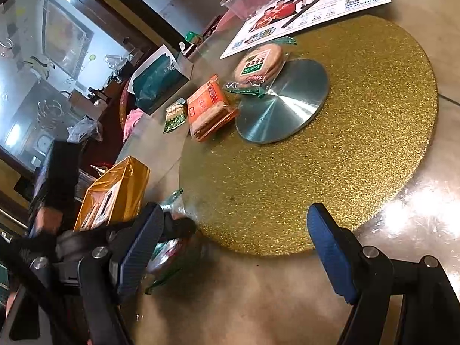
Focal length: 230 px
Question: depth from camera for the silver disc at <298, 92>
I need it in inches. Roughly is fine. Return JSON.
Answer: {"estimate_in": 9}

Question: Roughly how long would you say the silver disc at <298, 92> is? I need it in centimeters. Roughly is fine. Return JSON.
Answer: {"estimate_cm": 11}

